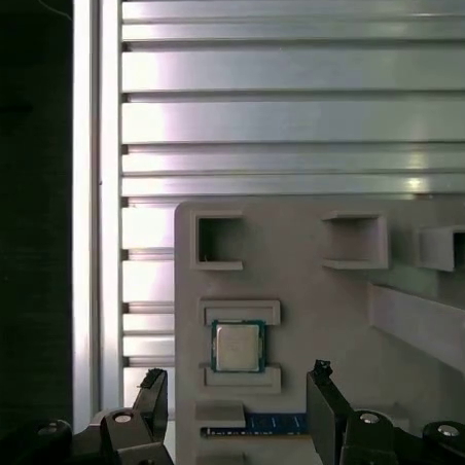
need width of the small square silvery-grey cpu
Approx. 3.6 cm.
Guess how far the small square silvery-grey cpu is from the lens.
Approx. 28.5 cm.
